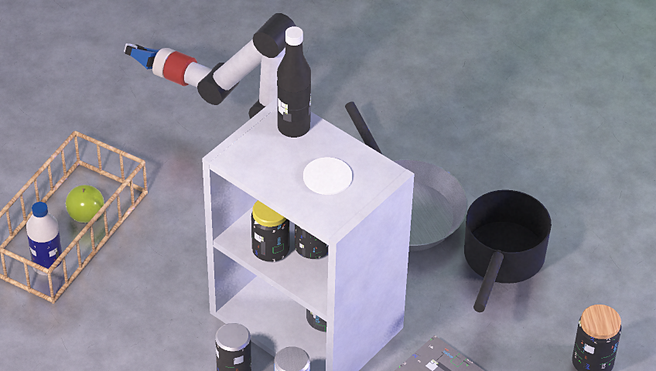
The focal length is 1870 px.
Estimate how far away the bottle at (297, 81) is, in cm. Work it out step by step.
Physical size ≈ 5.9 cm
Edges: (277, 81), (310, 81)
Apparent size = 310 - 277 = 33 px
Depth = focal length * physical size / apparent size = 1870 * 5.9 / 33 = 334.3 cm
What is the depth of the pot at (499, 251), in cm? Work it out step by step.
Physical size ≈ 16.4 cm
Edges: (464, 251), (546, 251)
Apparent size = 546 - 464 = 82 px
Depth = focal length * physical size / apparent size = 1870 * 16.4 / 82 = 374.0 cm
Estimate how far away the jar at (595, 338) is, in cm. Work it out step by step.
Physical size ≈ 7.9 cm
Edges: (576, 335), (618, 342)
Apparent size = sqrt((618 - 576)^2 + (342 - 335)^2) = 43 px
Depth = focal length * physical size / apparent size = 1870 * 7.9 / 43 = 343.6 cm
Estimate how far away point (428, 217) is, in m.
3.856
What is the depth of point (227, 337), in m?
3.487
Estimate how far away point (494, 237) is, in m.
3.821
